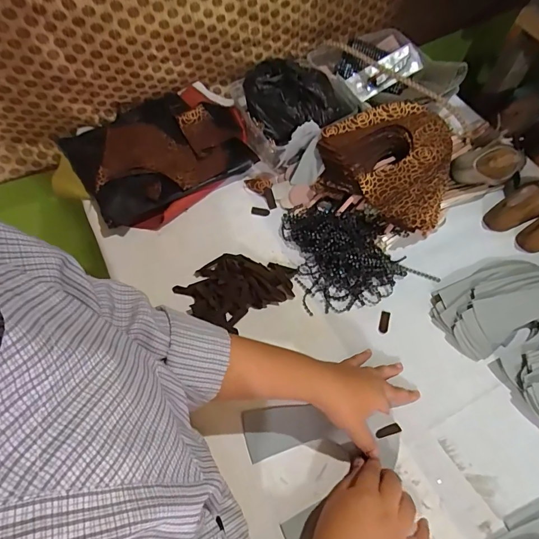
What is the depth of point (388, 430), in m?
0.427
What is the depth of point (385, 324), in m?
0.517
